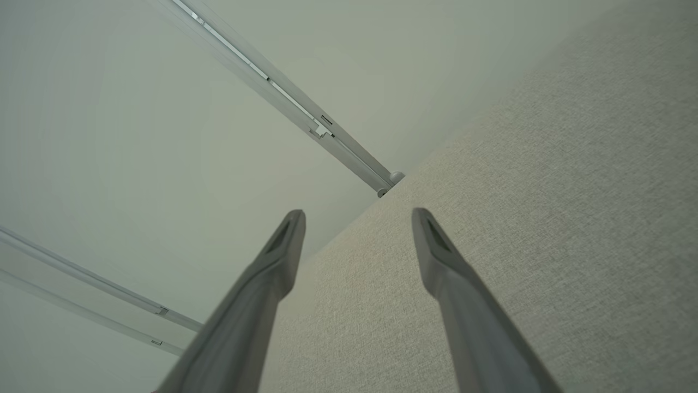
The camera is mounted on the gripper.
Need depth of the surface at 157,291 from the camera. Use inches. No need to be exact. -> ~40in
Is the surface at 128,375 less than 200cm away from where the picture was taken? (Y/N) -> Y
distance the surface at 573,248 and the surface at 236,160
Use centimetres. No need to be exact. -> ~75cm
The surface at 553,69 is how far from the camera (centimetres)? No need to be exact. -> ~34cm
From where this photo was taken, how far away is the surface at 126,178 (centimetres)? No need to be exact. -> ~77cm
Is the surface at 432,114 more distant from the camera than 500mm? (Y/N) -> Y
